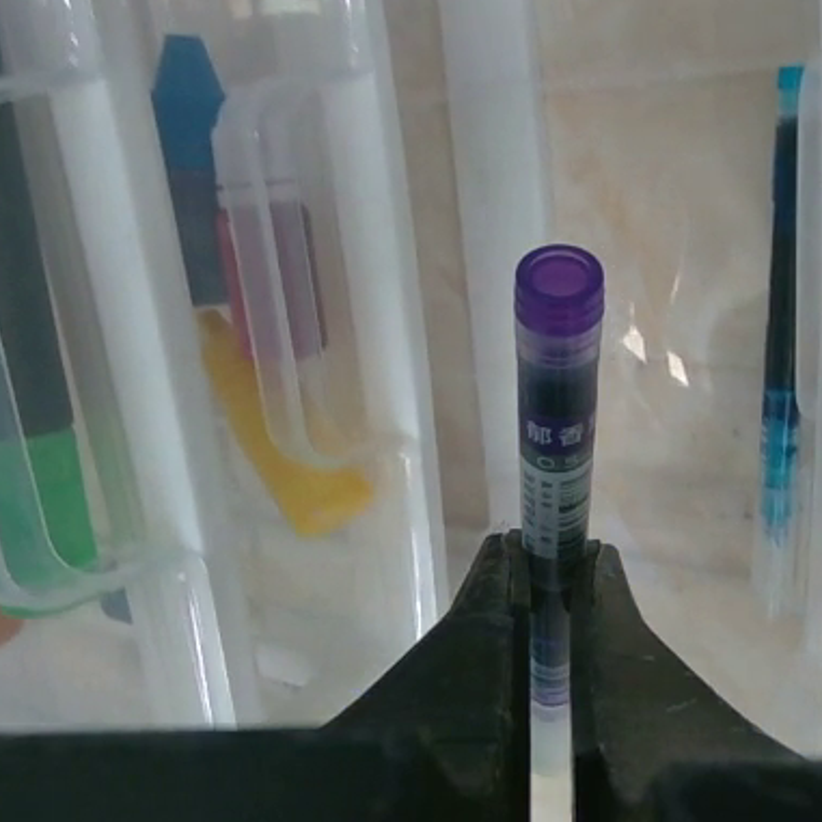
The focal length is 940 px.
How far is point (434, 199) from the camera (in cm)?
28.5
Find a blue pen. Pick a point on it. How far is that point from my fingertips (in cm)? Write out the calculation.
Where the fingertips would meet: pixel (552, 568), depth ≈ 14.9 cm
Blue pen: pixel (775, 531), depth ≈ 26.0 cm
Ahead = object depth - fingertip depth = 26.0 - 14.9 = 11.1 cm
Right of the fingertips ≈ 6.2 cm
Down from the fingertips ≈ 0.4 cm
Straight-line distance = √(ahead² + right² + down²) = √(11.1² + 6.2² + 0.4²) = 12.7 cm
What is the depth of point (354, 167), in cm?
20.6
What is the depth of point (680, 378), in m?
0.26
